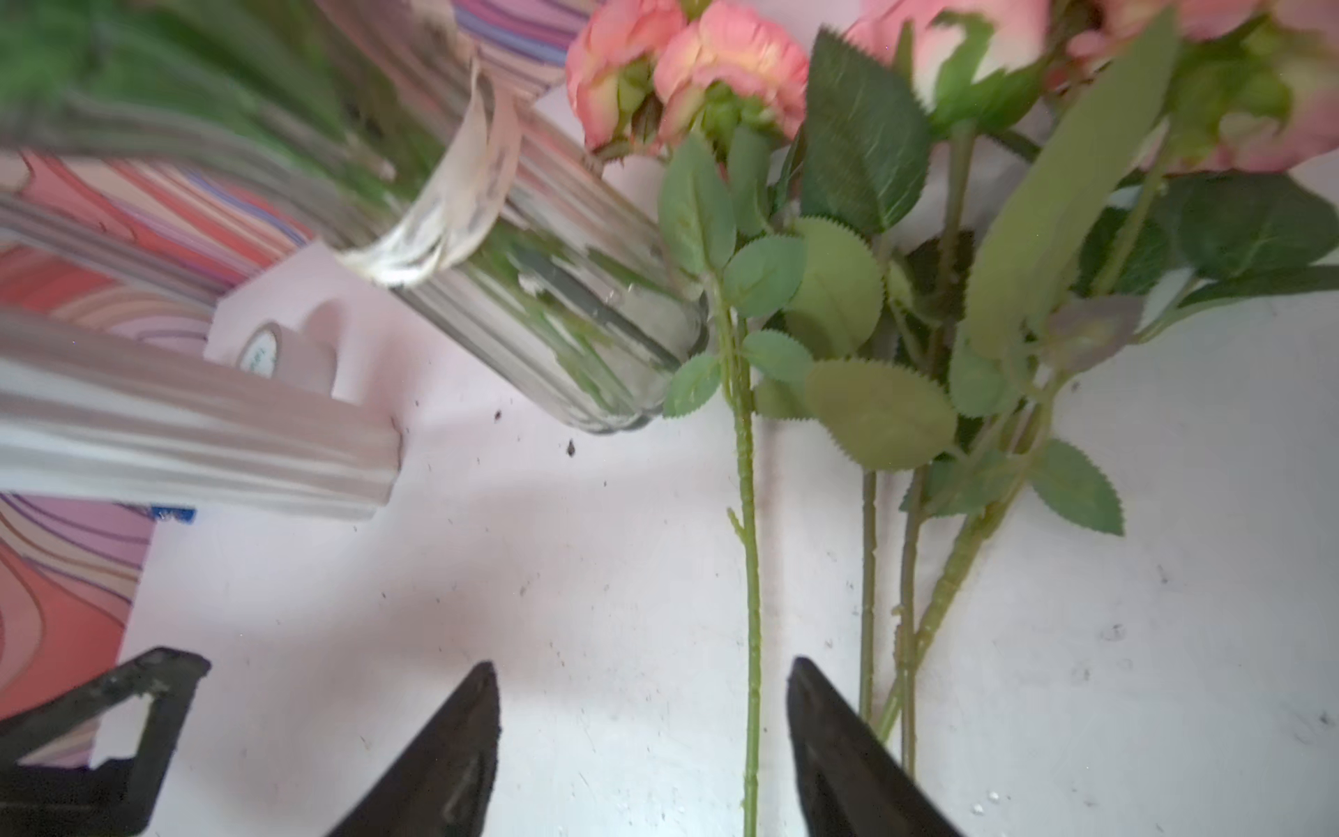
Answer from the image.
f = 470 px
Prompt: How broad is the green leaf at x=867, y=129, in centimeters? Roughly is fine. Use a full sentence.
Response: The green leaf at x=867, y=129 has a width of 4 cm.

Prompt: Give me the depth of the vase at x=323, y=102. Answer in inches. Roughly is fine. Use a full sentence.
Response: From the lens, the vase at x=323, y=102 is about 4 in away.

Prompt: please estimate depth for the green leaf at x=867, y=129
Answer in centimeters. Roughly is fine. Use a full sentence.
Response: Measured from the camera, the green leaf at x=867, y=129 is 15 cm away.

